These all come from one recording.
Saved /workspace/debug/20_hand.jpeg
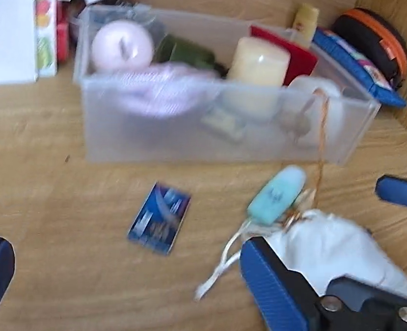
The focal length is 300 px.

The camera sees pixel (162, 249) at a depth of 17.3 cm.
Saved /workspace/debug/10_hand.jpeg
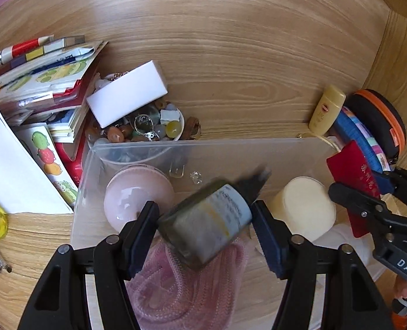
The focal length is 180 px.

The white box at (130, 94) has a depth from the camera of 13.9 cm.
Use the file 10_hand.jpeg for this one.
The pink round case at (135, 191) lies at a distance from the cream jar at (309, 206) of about 13.0 cm.
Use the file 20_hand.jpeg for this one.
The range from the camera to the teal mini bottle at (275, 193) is 22.0 cm.
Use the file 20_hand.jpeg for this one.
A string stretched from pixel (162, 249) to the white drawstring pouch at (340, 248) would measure 10.6 cm.
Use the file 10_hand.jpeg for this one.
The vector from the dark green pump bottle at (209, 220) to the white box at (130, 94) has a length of 12.2 cm.
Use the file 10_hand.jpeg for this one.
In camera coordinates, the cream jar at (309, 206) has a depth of 12.0 cm.
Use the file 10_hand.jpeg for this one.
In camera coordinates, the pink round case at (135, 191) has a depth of 12.1 cm.
